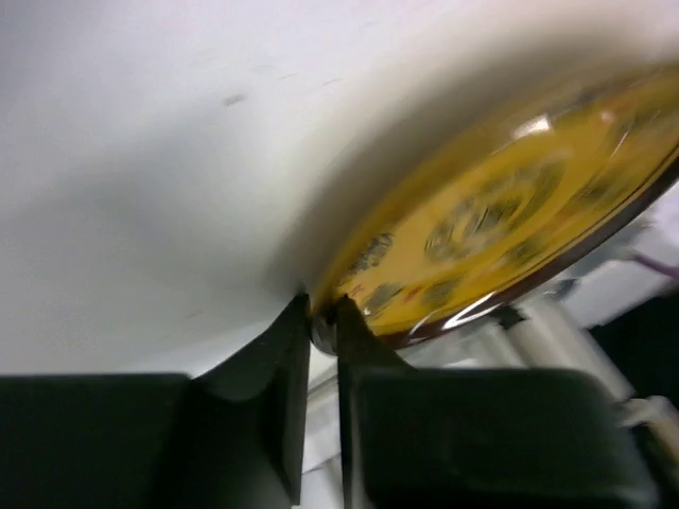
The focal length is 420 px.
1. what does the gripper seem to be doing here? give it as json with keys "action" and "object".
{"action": "gripping by the rim", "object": "yellow patterned plate"}
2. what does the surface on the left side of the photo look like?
it's a plain, pale white surface with a few small dark marks and soft shadows.
3. ok so the spot at pixel <187, 320> and the spot at pixel <256, 223>, which one is further away from the camera in this shot
Format: JSON
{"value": "spot at pixel <187, 320>"}
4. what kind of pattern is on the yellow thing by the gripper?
dark swirls and blotches
5. Can you tell if the spot at pixel <214, 474> is closer to the camera than the mustard-yellow patterned plate at <499, 212>? Format: JSON
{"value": true}
6. How far back from the lens is the spot at pixel <236, 143> in m? Format: JSON
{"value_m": 0.079}
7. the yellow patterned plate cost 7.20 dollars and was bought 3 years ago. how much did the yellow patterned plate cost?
7.20 dollars
8. What's the depth of the spot at pixel <80, 190> in this frame in m? Format: JSON
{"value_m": 0.072}
